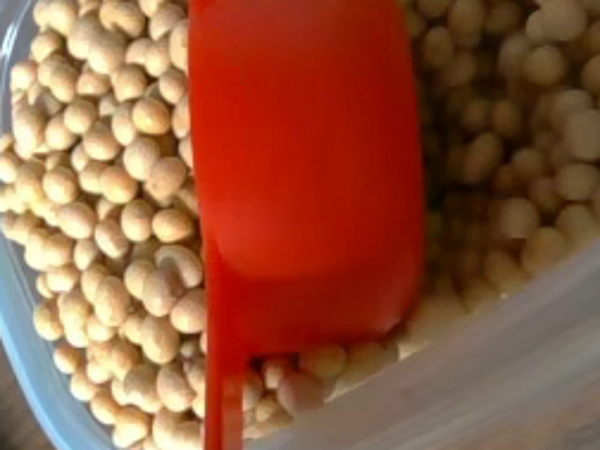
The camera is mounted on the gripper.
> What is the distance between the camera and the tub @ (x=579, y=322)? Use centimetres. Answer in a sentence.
From the viewpoint of this photo, the tub @ (x=579, y=322) is 8.9 cm away.
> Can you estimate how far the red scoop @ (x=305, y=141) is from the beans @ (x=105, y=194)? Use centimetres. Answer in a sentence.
The beans @ (x=105, y=194) and the red scoop @ (x=305, y=141) are 5.6 cm apart.
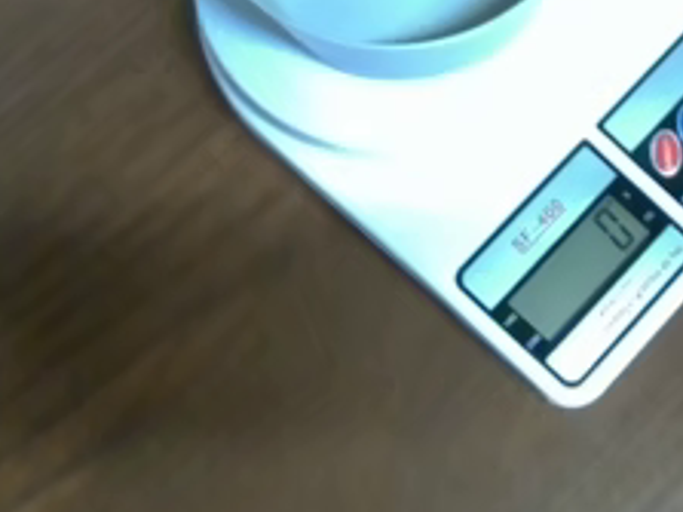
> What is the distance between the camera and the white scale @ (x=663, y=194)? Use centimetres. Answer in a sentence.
From the viewpoint of this photo, the white scale @ (x=663, y=194) is 33.3 cm away.
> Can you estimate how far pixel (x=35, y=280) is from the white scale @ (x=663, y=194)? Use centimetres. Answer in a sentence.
The white scale @ (x=663, y=194) and pixel (x=35, y=280) are 22.5 cm apart.
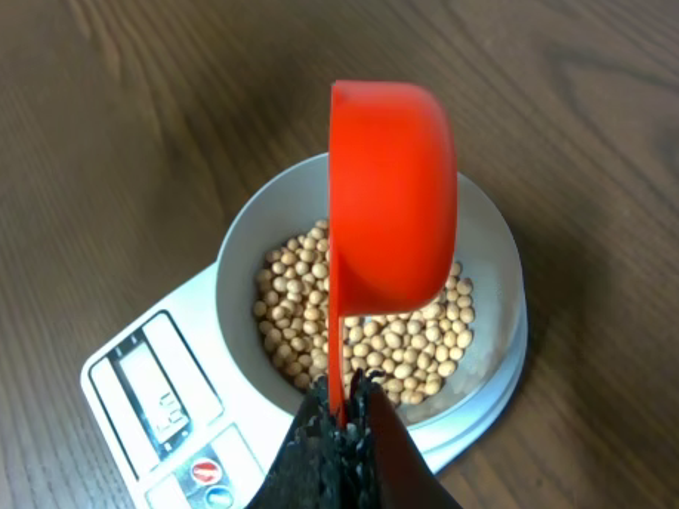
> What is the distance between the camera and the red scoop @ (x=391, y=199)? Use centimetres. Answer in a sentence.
From the viewpoint of this photo, the red scoop @ (x=391, y=199) is 10.3 cm away.
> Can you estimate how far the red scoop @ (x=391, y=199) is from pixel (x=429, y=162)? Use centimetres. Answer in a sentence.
Pixel (x=429, y=162) and the red scoop @ (x=391, y=199) are 1.2 cm apart.
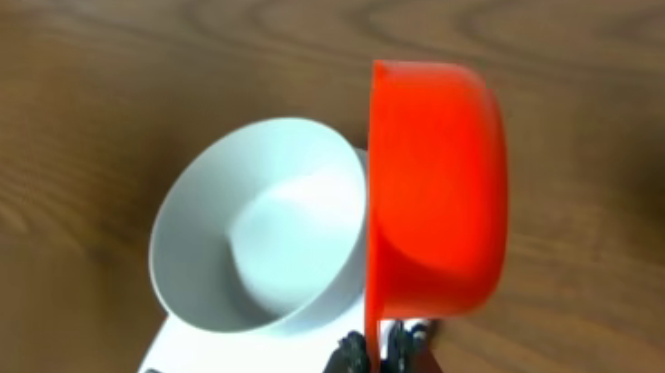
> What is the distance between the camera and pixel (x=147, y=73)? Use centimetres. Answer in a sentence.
From the viewpoint of this photo, pixel (x=147, y=73) is 54.7 cm away.
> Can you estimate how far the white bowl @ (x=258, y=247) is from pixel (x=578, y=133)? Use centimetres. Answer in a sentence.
Pixel (x=578, y=133) and the white bowl @ (x=258, y=247) are 20.1 cm apart.
